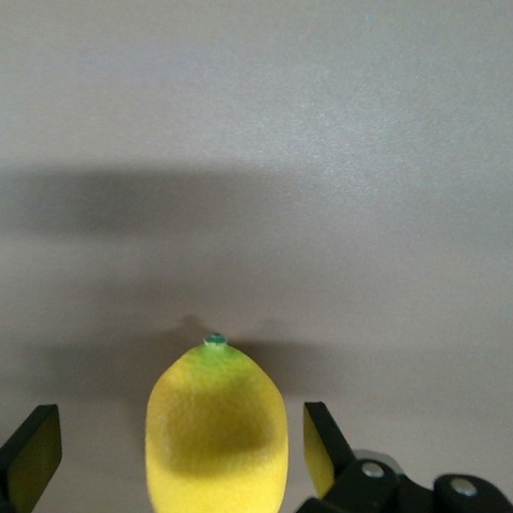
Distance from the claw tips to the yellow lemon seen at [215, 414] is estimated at 2 cm.
